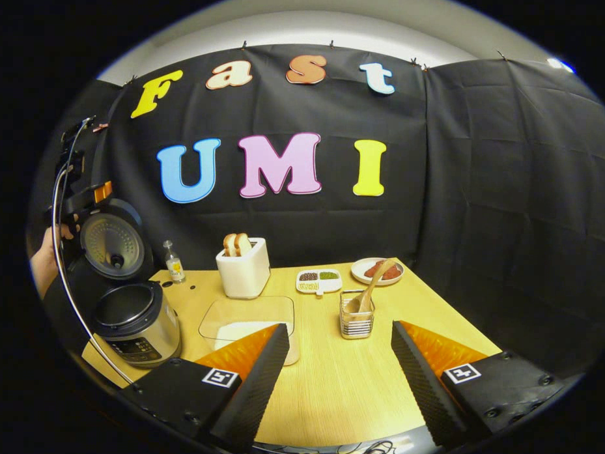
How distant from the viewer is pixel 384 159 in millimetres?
968

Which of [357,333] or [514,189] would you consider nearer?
[357,333]

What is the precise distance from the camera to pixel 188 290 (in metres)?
0.696

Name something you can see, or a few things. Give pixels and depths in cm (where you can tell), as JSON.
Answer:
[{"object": "clear rice container", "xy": [248, 319]}, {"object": "rice cooker", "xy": [131, 319]}, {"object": "desk", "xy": [336, 378], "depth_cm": 30.0}, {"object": "chopstick holder", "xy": [357, 319], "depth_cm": 41.0}]

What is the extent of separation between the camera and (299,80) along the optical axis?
31.43 inches

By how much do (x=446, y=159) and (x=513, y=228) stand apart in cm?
58.0

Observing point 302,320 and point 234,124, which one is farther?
point 234,124

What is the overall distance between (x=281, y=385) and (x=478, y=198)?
1149mm

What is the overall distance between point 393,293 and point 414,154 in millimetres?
888

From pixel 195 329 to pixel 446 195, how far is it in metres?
1.299

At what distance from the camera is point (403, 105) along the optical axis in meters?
0.928

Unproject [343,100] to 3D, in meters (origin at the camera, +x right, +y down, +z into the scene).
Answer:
(0.173, -0.728, 0.862)

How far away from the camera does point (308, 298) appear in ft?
2.057

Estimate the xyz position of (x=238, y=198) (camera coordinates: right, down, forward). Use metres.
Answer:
(-0.284, -0.138, 0.877)

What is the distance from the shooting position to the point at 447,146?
0.900 meters

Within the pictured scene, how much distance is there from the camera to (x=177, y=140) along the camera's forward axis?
75.4 cm

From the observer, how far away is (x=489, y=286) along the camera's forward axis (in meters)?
0.666
